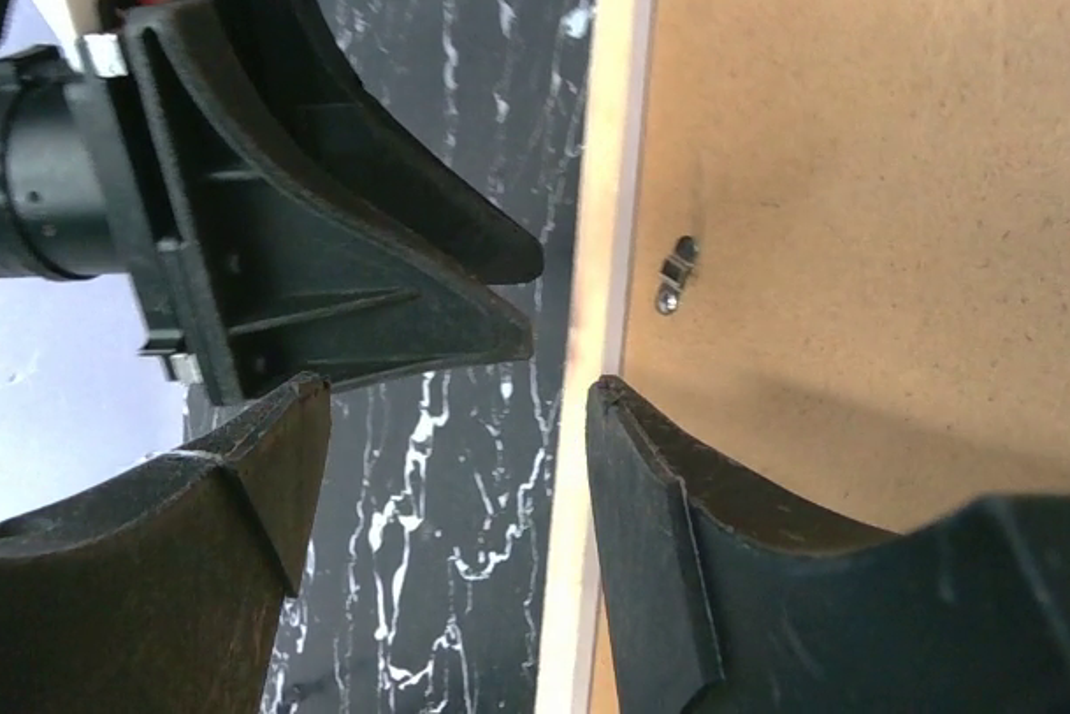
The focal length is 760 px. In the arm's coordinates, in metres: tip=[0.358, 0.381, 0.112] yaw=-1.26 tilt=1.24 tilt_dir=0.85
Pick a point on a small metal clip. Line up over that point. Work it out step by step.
Small metal clip: pixel (679, 264)
Going straight down, the gripper lands at: (718, 379)
Gap right in the picture ≈ -0.009 m
Gap up in the picture ≈ 0.030 m
Picture right, in the arm's axes = (cos(yaw), sin(yaw)) = (cos(-1.26), sin(-1.26)) = (0.306, -0.952)
Picture up, in the arm's axes = (-sin(yaw), cos(yaw)) = (0.952, 0.306)
Move = gap right × picture right + gap up × picture up = -0.009 × (0.306, -0.952) + 0.030 × (0.952, 0.306) = (0.026, 0.018) m
Target = tip + move = (0.358, 0.381) + (0.026, 0.018) = (0.384, 0.399) m
Distance to move = √(0.026² + 0.018²) = 0.032 m
Lined up already (within 0.02 m)? 0.032 ≥ 0.02, so no
